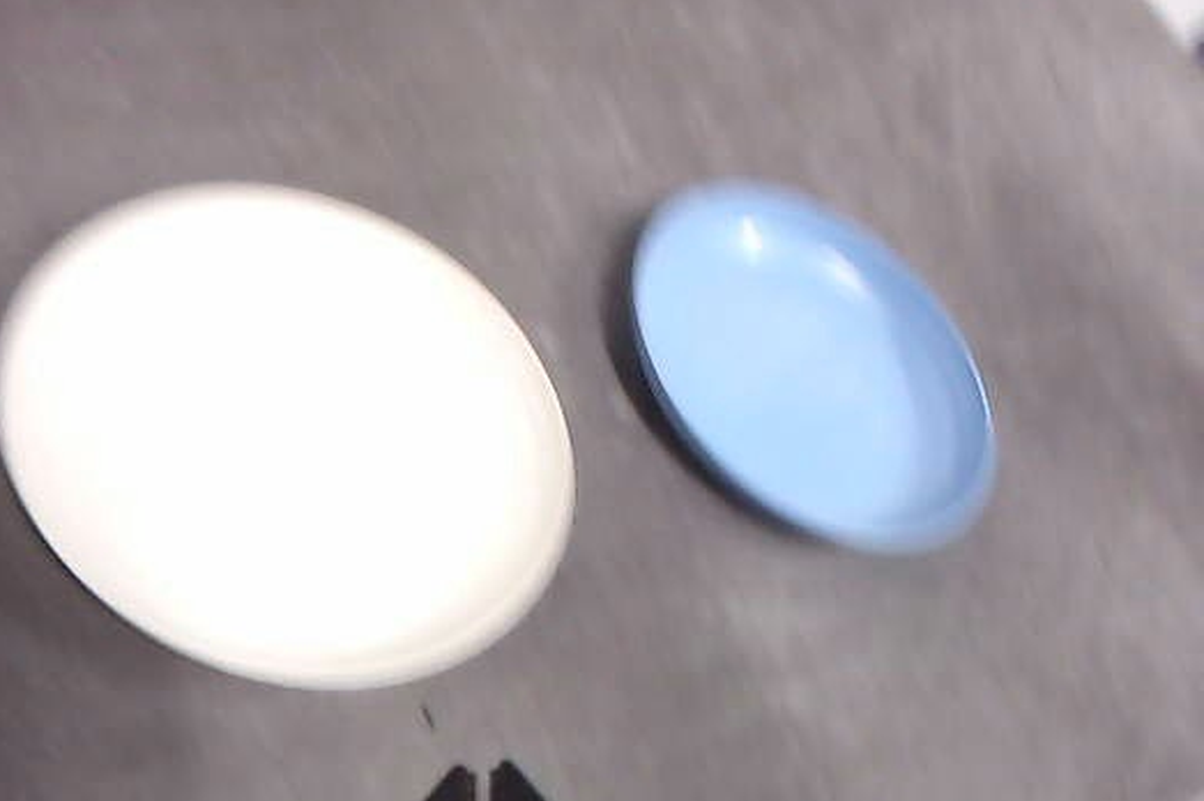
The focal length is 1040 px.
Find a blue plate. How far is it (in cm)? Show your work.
Location: (813, 367)
Edges: (653, 216), (963, 527)
Size in the image = sqrt((963 - 653)^2 + (527 - 216)^2) = 439 px
True size: about 20.2 cm
Depth = focal length * true size / size in the image = 1040 * 20.2 / 439 = 47.9 cm
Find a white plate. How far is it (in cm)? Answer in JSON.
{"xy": [286, 431], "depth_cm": 38.9}
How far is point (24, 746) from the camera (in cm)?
30.8
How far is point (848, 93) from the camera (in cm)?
65.6
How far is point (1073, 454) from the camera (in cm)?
57.9
